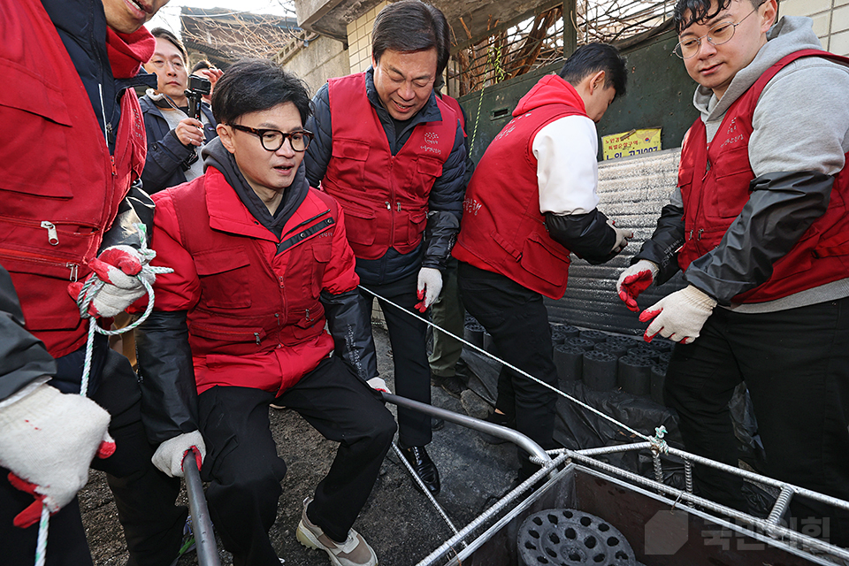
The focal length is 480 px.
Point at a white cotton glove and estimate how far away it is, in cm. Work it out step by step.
Position in the image: (116, 280)
Edges: (88, 313), (140, 253)
Size in the image = √((140 - 88)² + (313 - 253)²) = 79 px
Real size ≈ 13.8 cm
Depth = focal length · real size / size in the image = 480 · 13.8 / 79 = 83.8 cm
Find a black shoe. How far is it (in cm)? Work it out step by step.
Position in the image: (423, 467)
Edges: (402, 445), (439, 492)
Size in the image = √((439 - 402)² + (492 - 445)²) = 60 px
Real size ≈ 19.1 cm
Depth = focal length · real size / size in the image = 480 · 19.1 / 60 = 152.8 cm
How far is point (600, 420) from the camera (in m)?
1.612
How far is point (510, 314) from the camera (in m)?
1.375
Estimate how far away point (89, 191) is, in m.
0.797
